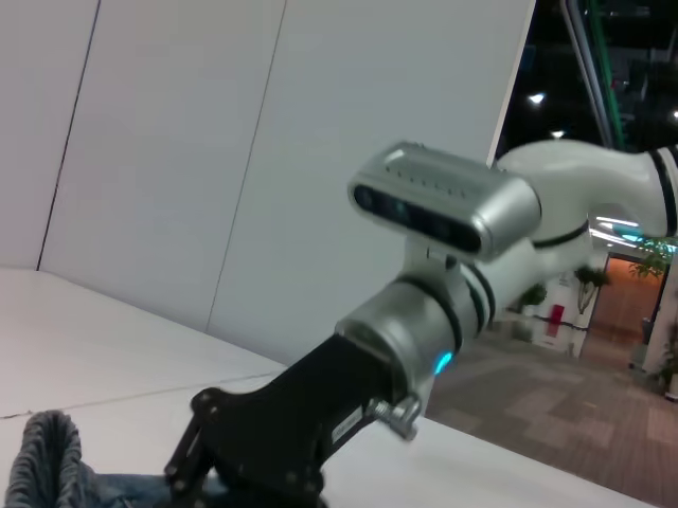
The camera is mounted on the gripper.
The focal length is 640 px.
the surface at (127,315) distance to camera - 104 cm.
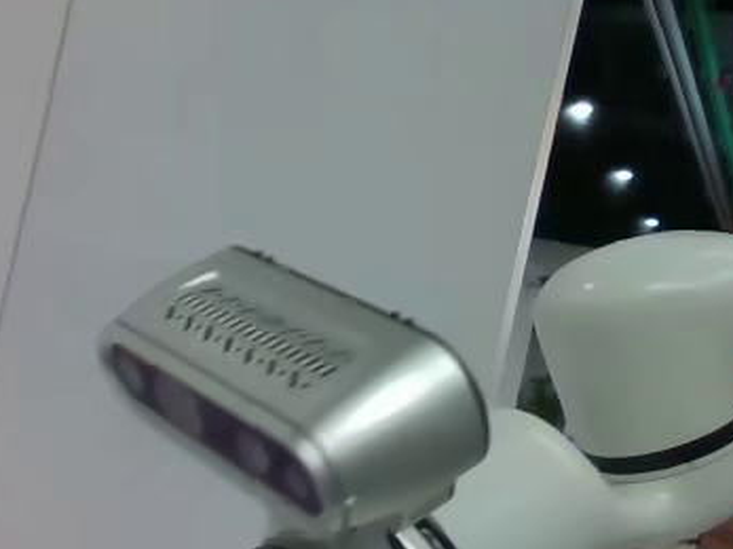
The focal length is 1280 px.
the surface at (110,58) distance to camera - 99 cm.
